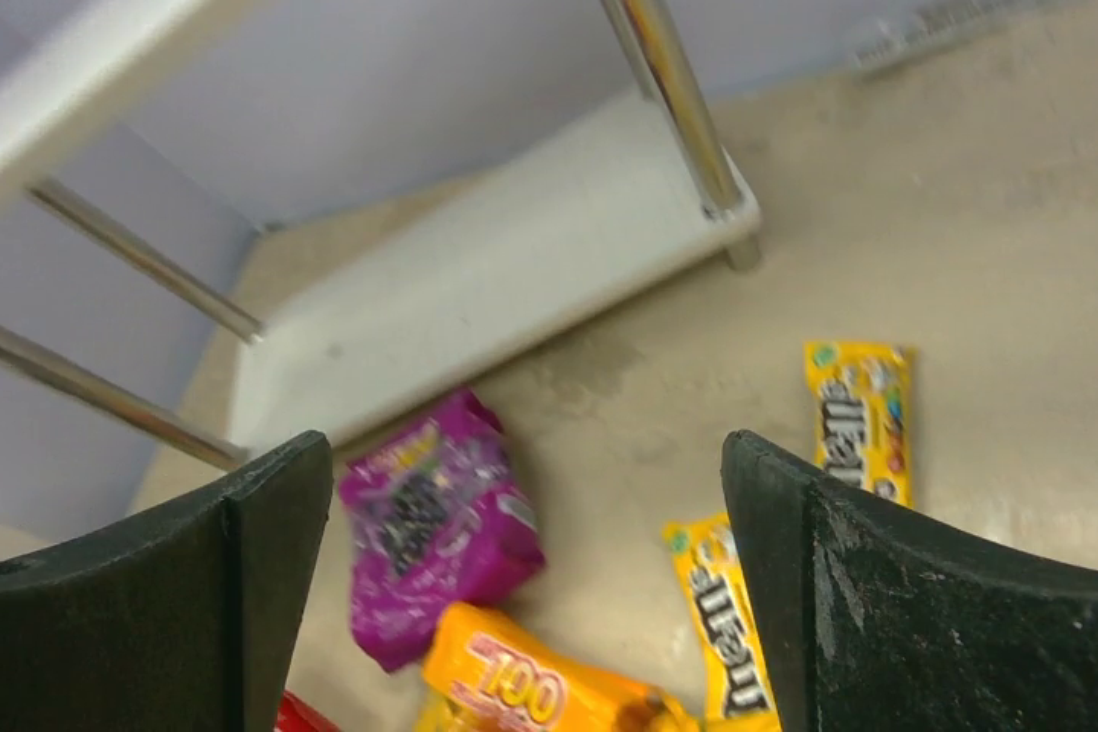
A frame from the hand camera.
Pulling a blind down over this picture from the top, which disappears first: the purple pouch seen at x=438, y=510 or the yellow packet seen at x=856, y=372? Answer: the yellow packet
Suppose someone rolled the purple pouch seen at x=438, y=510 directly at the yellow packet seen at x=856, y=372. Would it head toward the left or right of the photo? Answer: right
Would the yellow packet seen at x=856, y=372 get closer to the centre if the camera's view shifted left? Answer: no
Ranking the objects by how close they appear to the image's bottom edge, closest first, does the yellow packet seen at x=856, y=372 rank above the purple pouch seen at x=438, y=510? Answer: no
